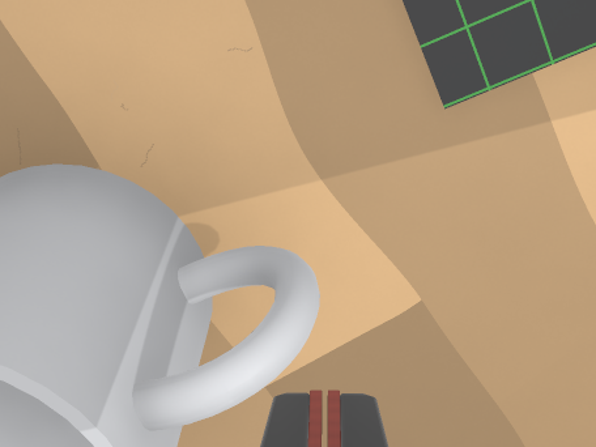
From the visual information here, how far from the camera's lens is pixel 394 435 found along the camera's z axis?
0.839 ft

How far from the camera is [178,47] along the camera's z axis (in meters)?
0.210

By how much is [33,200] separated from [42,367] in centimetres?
6.5

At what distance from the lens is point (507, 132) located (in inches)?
8.47

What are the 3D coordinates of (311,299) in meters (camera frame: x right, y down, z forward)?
(0.003, 0.016, 0.174)

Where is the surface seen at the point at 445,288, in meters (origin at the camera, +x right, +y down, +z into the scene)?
(0.042, 0.019, 0.234)

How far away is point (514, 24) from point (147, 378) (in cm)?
12.3

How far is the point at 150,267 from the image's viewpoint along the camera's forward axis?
0.648 ft

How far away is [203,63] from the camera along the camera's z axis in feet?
0.692

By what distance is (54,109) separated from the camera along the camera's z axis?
0.217 metres

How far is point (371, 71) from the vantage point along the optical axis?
210 mm

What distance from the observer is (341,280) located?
0.769ft

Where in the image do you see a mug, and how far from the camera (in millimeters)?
(77,339), 157 millimeters
